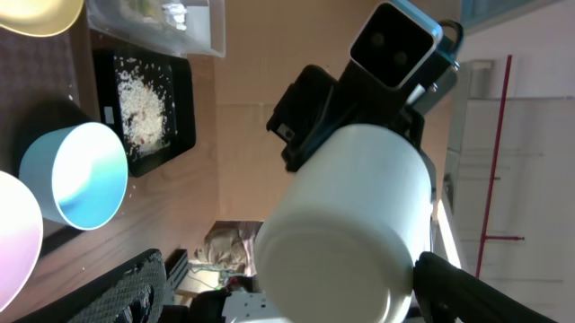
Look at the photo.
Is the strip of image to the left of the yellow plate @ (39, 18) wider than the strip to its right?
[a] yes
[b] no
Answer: [b]
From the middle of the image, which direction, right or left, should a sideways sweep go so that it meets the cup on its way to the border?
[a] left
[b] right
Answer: [a]
